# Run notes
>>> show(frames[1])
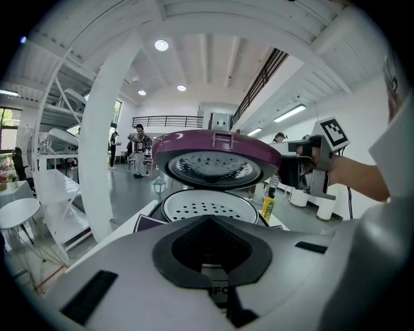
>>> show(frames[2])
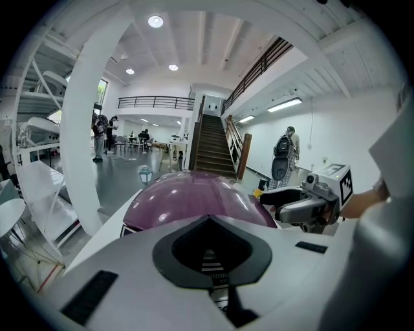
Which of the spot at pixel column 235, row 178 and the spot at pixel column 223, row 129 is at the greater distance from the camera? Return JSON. {"estimate": "spot at pixel column 223, row 129"}
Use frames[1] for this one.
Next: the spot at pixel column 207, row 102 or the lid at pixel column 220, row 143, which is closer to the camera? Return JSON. {"estimate": "lid at pixel column 220, row 143"}
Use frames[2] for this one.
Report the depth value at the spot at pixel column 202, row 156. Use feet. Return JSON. {"estimate_ft": 10.2}
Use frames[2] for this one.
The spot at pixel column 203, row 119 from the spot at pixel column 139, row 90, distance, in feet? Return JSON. {"estimate_ft": 16.3}
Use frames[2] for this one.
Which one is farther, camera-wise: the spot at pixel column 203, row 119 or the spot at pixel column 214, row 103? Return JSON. {"estimate": "spot at pixel column 214, row 103"}
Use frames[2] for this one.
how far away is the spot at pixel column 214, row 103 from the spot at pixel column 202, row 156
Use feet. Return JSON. {"estimate_ft": 18.2}
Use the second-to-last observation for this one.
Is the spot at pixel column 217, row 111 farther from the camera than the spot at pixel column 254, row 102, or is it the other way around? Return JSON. {"estimate": "spot at pixel column 217, row 111"}
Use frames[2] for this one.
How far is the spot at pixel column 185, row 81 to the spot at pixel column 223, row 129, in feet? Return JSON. {"estimate_ft": 14.1}
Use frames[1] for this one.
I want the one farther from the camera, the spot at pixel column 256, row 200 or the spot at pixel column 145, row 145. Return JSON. {"estimate": "spot at pixel column 145, row 145"}
